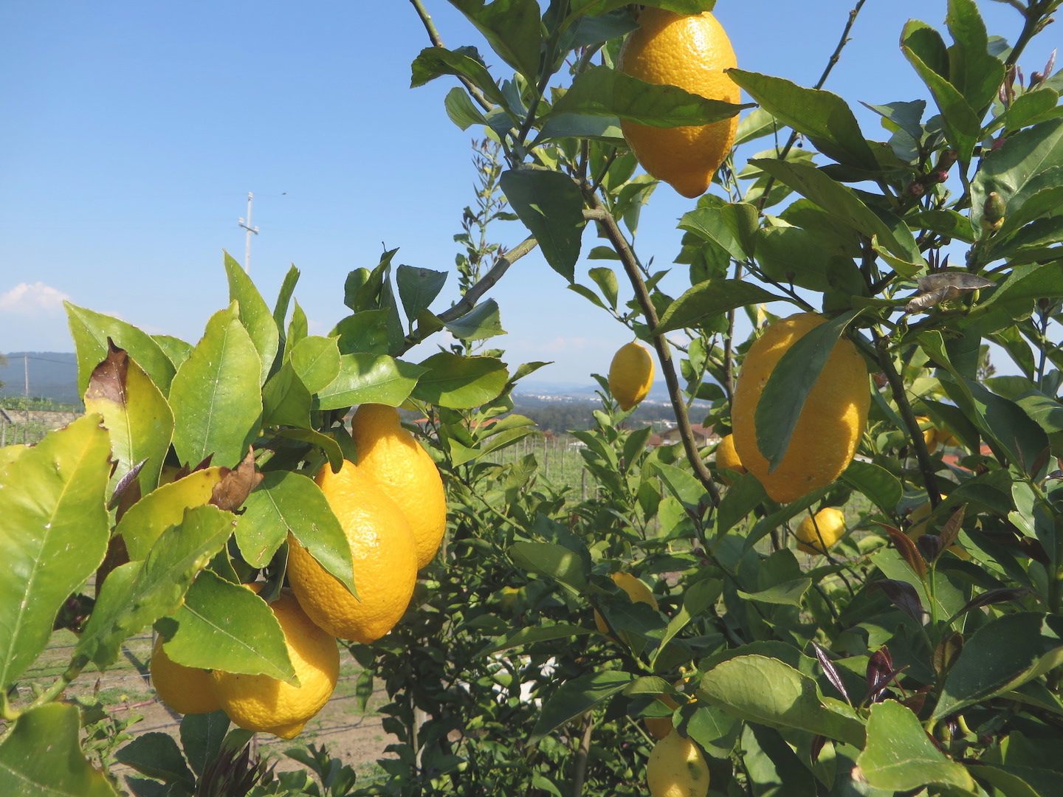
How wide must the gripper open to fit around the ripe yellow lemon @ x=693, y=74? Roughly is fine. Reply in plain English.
A grasp on the ripe yellow lemon @ x=693, y=74 requires a jaw opening of about 64mm.
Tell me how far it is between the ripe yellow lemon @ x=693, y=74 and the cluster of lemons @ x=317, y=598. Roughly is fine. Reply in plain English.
distance from the ripe yellow lemon @ x=693, y=74 to the cluster of lemons @ x=317, y=598 is roughly 325mm
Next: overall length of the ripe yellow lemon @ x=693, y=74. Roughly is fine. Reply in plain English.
End to end, the ripe yellow lemon @ x=693, y=74 spans about 98mm.
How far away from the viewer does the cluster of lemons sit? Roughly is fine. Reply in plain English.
The estimated depth of the cluster of lemons from the camera is 393mm.
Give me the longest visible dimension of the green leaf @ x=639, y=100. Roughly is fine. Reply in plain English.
The true length of the green leaf @ x=639, y=100, not its pixel size, is 87mm.
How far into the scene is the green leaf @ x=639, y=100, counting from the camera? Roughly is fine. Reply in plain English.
Measured from the camera, the green leaf @ x=639, y=100 is 367mm away.
